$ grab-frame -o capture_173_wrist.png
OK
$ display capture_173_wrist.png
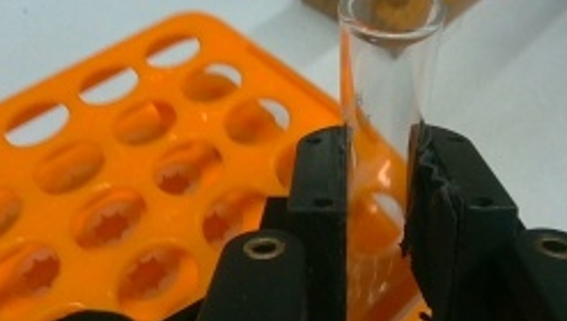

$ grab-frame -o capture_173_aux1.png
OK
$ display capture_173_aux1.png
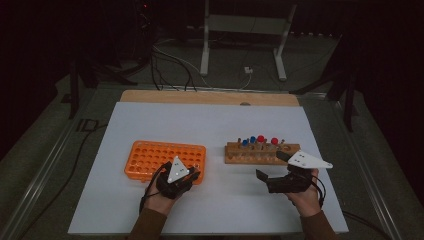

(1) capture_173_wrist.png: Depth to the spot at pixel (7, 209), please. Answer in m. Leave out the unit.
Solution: 0.132
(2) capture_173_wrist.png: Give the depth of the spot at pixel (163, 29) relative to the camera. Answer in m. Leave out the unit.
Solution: 0.170
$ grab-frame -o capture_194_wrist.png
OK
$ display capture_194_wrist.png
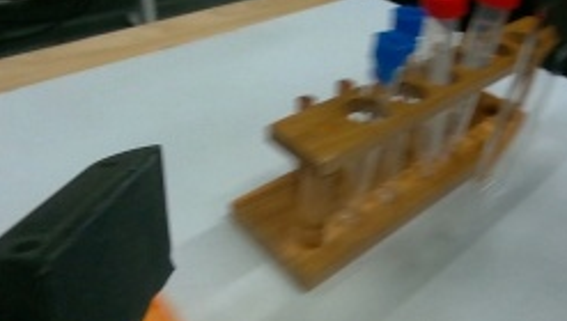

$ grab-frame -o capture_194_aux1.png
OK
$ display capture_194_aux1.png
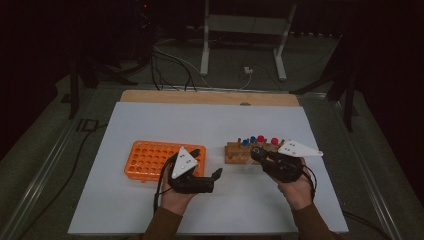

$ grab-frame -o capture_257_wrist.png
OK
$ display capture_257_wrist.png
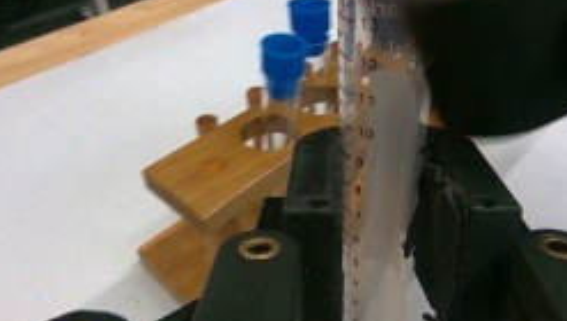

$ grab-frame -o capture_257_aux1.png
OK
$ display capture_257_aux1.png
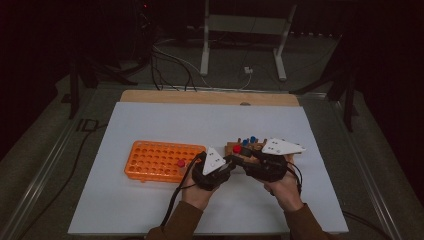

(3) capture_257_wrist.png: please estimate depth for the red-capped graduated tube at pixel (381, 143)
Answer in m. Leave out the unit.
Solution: 0.076
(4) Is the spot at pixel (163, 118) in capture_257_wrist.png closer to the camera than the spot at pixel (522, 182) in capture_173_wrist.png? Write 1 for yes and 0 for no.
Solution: 0
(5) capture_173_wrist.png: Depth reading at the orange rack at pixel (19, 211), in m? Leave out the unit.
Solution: 0.131
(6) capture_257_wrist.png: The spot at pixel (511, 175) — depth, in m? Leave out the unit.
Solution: 0.291
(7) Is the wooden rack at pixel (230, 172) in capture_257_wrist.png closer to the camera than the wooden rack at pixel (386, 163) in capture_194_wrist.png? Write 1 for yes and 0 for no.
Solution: 1
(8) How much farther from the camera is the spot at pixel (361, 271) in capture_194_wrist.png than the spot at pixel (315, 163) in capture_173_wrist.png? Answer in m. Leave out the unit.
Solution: 0.181
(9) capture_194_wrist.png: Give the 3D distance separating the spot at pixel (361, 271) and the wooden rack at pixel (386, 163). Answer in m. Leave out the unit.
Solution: 0.061
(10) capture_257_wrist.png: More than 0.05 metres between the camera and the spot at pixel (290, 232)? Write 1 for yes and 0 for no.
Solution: 1
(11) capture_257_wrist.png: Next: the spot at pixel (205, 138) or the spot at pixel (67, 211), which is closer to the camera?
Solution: spot at pixel (205, 138)
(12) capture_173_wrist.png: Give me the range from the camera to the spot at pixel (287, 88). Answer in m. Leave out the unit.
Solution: 0.145
